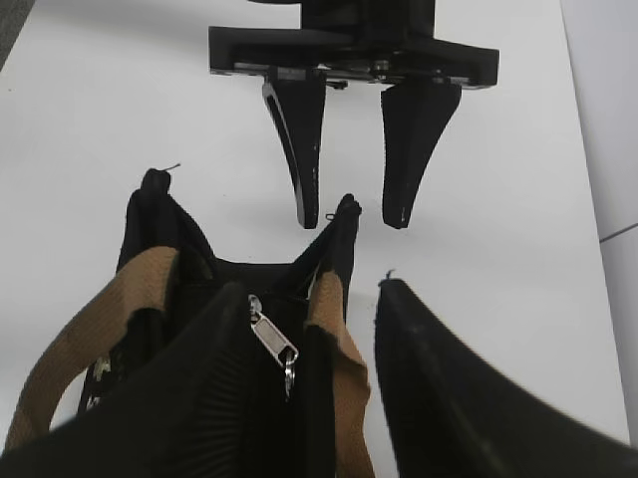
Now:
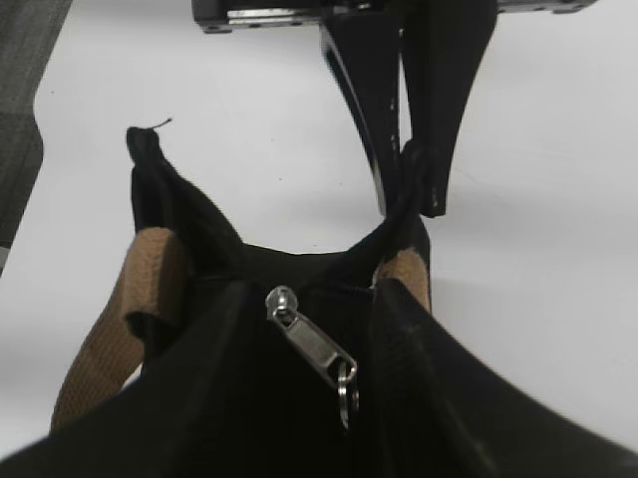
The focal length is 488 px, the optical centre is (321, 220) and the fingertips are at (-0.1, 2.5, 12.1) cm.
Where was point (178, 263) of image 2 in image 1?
[174, 273]
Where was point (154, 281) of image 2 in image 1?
[163, 286]
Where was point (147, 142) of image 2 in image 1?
[161, 181]
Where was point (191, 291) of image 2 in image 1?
[181, 294]
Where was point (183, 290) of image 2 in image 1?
[176, 293]
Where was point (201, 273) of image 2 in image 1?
[186, 281]
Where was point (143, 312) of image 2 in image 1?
[154, 308]
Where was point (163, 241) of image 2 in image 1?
[171, 257]
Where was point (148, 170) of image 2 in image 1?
[155, 201]
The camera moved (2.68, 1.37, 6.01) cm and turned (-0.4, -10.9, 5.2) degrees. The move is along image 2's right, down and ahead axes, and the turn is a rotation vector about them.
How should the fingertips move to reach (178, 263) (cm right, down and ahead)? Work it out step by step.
Match in image 1: (174, 273)
Lens distortion: small
Without the rotation = (174, 273) rotated by (0.4, 10.9, -5.2) degrees = (276, 276)
Parallax in x = 276 - 178 = 98 px
Pixels from centre = 276 - 321 = -45 px
Depth = (focal length * move right - pixels from centre * move ahead) / parallax = (488 * 2.68 - (-45) * 6.01) / 98 = (1307.84 - (-270.45)) / 98 = 1578.29 / 98 = 16.1 cm
Right of the camera = (x - centre x) * depth / focal length = (178 - 321) * 16.1 / 488 = -4.7 cm
Down from the camera = (y - centre y) * depth / focal length = (263 - 220) * 16.1 / 488 = 1.4 cm
From the fingertips = (right, down, depth) - fingertips = (-4.7, 1.4, 16.1) - (-0.1, 2.5, 12.1) = (-4.6, -1.1, 4.0) cm
Between the fingers? no
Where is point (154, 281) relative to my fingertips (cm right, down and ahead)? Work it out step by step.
Match in image 1: (163, 286)
Lens distortion: small
Without the rotation = (163, 286) rotated by (0.4, 10.9, -5.2) degrees = (267, 289)
Parallax in x = 267 - 154 = 113 px
Pixels from centre = 267 - 321 = -54 px
Depth = (focal length * move right - pixels from centre * move ahead) / parallax = (488 * 2.68 - (-54) * 6.01) / 113 = (1307.84 - (-324.54)) / 113 = 1632.38 / 113 = 14.4 cm
Right of the camera = (x - centre x) * depth / focal length = (154 - 321) * 14.4 / 488 = -4.9 cm
Down from the camera = (y - centre y) * depth / focal length = (281 - 220) * 14.4 / 488 = 1.8 cm
From the fingertips = (right, down, depth) - fingertips = (-4.9, 1.8, 14.4) - (-0.1, 2.5, 12.1) = (-4.8, -0.7, 2.3) cm
Between the fingers? no
